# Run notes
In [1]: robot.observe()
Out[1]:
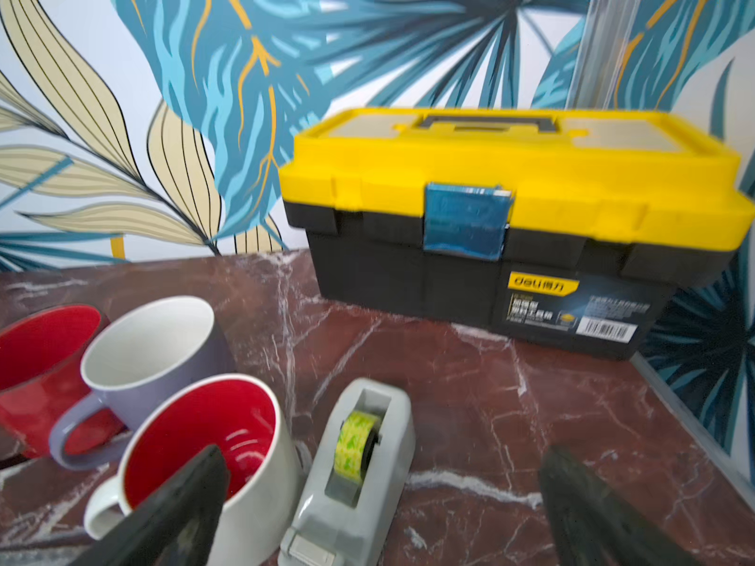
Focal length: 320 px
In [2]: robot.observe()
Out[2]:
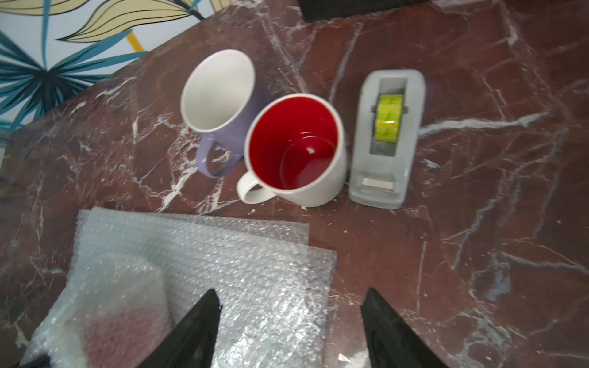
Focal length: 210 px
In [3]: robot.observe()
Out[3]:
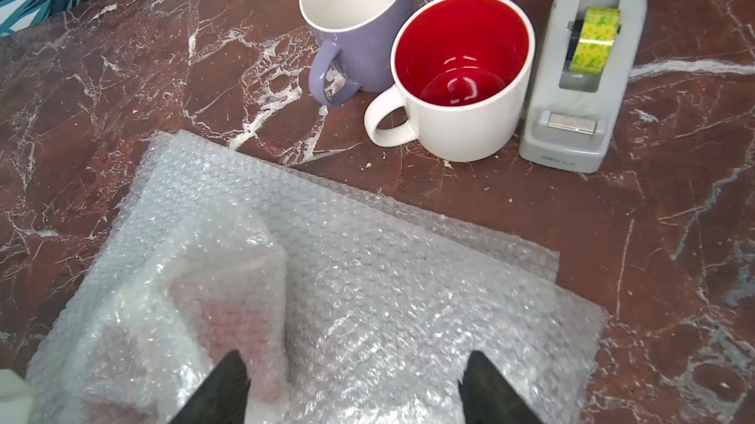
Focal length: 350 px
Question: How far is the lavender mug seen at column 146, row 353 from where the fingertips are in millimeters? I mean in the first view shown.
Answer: It's 261 millimetres.

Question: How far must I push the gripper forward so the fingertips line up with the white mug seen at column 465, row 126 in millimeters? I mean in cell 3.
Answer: Roughly 146 millimetres ahead of the tips.

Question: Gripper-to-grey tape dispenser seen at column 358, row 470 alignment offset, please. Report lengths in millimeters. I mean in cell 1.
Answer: Move 15 millimetres to the left and 96 millimetres down to align with the grey tape dispenser seen at column 358, row 470.

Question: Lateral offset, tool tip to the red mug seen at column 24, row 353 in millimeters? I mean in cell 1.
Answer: 300 millimetres to the left to line up with the red mug seen at column 24, row 353.

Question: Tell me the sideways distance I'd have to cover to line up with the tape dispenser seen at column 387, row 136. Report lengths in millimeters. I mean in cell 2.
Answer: Around 84 millimetres to the right.

